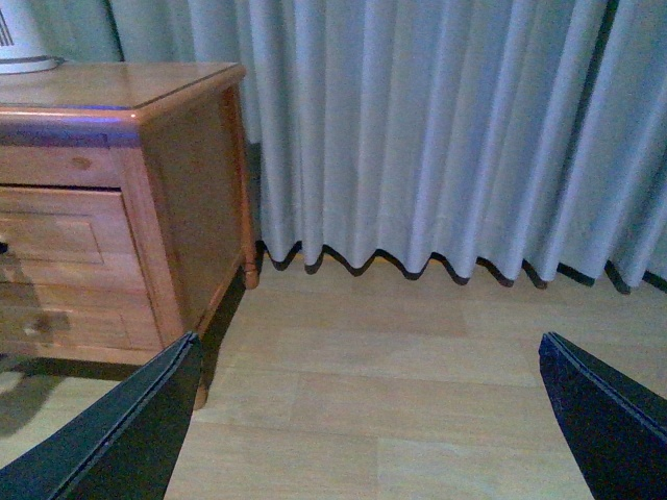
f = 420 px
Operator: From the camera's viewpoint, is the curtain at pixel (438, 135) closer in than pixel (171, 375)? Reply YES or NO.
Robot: NO
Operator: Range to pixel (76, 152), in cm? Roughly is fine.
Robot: 47 centimeters
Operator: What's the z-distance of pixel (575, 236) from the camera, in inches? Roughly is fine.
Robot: 39 inches
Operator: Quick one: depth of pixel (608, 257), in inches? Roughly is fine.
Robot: 42 inches
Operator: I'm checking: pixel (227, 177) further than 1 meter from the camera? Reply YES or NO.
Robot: NO
